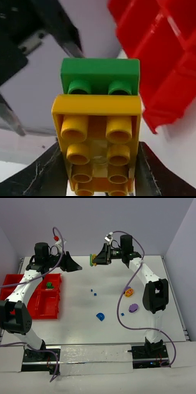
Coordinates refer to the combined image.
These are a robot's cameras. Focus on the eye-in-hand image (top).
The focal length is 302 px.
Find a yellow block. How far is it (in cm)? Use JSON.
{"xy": [96, 144], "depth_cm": 12.2}
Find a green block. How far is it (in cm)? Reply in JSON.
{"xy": [100, 76], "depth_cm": 11.8}
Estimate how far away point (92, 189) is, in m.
0.141
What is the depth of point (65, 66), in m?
0.120
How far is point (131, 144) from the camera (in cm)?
11.9
